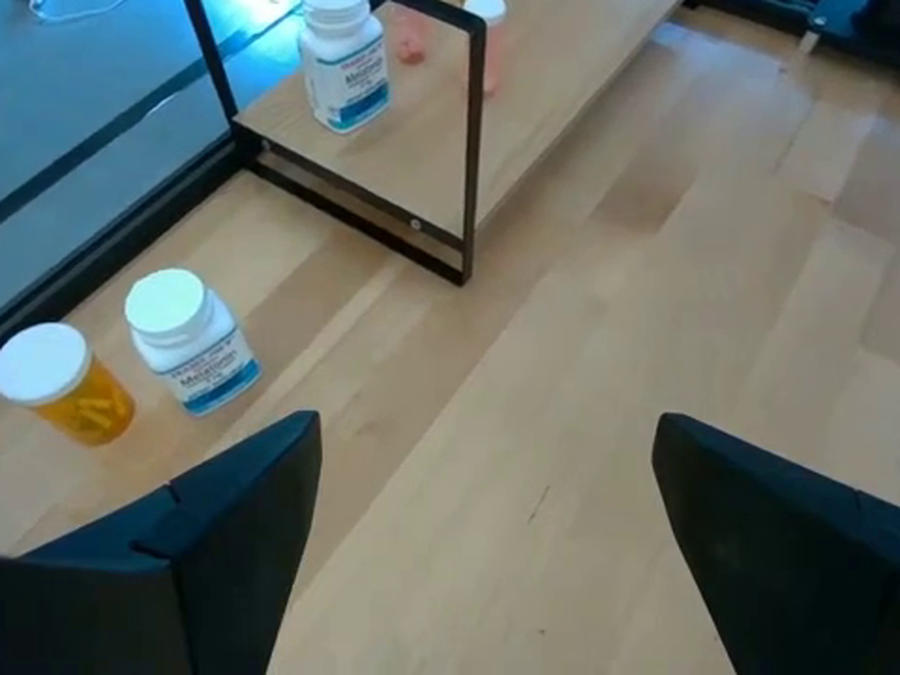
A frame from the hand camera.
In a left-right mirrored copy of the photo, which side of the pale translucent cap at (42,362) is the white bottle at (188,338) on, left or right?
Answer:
left
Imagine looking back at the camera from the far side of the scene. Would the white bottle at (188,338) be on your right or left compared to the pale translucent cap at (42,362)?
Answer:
left
